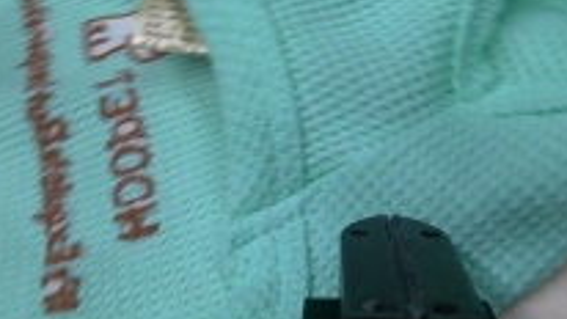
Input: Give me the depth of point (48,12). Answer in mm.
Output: 168mm or so.
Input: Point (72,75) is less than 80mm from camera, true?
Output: No.
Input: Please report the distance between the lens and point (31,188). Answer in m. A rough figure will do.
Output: The camera is 0.14m from point (31,188).
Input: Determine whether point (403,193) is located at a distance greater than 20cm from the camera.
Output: No.
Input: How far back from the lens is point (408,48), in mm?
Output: Around 110mm.
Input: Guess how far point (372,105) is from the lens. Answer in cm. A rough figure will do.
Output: Roughly 10cm from the viewpoint.
